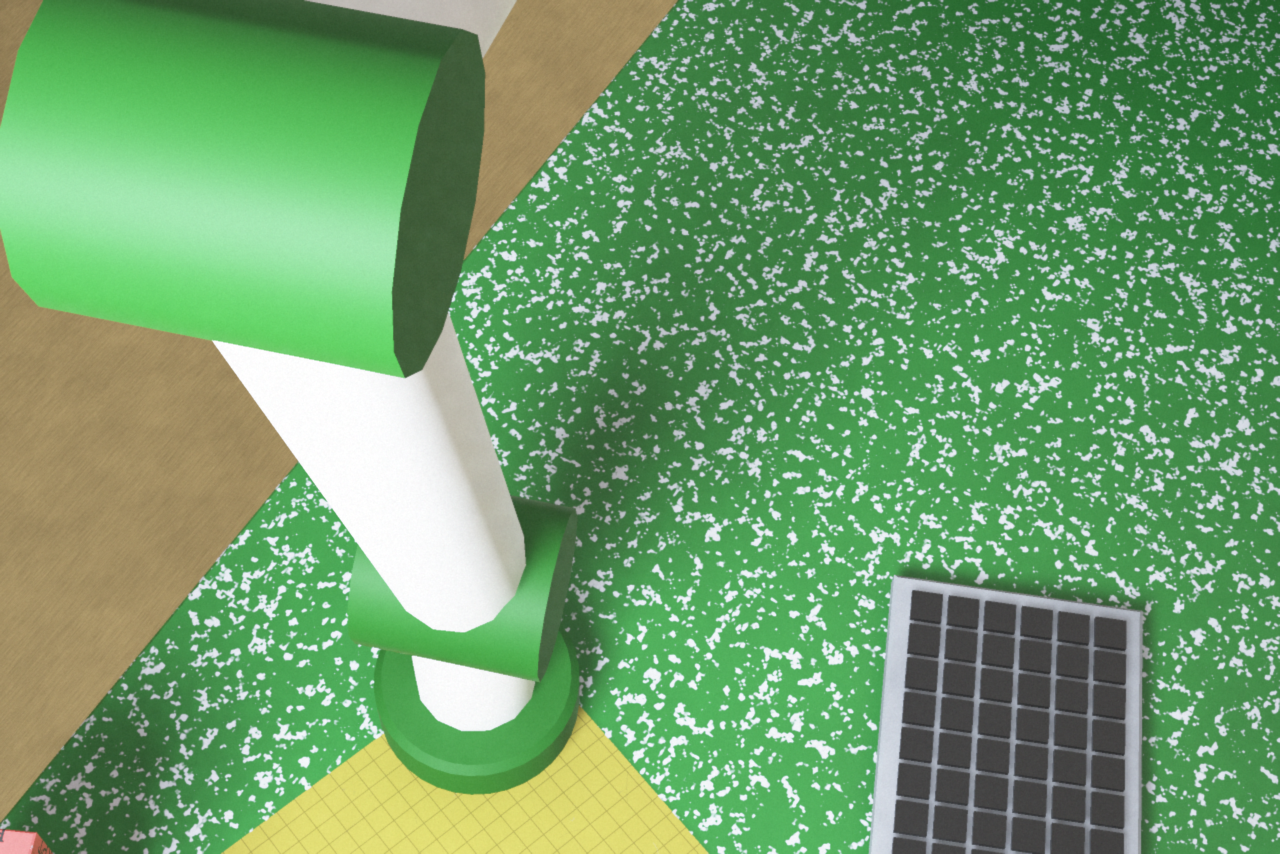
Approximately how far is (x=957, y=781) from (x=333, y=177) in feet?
2.044

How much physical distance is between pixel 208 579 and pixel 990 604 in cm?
40.7

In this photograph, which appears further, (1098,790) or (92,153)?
(1098,790)

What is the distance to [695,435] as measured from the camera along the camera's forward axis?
1.020m

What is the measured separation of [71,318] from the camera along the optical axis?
1771 millimetres

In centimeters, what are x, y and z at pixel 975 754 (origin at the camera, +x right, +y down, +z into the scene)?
(16.7, 16.3, 91.6)

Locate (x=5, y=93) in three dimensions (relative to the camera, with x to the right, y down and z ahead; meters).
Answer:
(-0.656, -0.345, 1.908)

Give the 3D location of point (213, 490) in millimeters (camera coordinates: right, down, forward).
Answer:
(-389, 58, 1682)

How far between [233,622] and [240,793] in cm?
9.3

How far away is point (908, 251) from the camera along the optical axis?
3.569 feet

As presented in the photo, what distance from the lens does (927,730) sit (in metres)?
0.919

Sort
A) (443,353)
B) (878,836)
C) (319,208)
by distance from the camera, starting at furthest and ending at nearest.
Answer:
(878,836), (443,353), (319,208)

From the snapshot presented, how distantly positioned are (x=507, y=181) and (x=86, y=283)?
150.0 centimetres

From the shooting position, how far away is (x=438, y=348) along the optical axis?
49.7 cm

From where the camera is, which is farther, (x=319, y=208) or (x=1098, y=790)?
(x=1098, y=790)

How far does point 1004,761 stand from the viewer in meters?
0.912

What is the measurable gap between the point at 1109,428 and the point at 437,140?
28.18 inches

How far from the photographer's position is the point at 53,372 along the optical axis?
174.0 cm

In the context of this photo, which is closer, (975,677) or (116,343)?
(975,677)

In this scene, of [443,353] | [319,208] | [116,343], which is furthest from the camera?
[116,343]

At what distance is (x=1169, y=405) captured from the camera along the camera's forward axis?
104.0 cm

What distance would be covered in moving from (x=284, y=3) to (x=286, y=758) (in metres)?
0.596

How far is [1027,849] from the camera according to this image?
890 mm
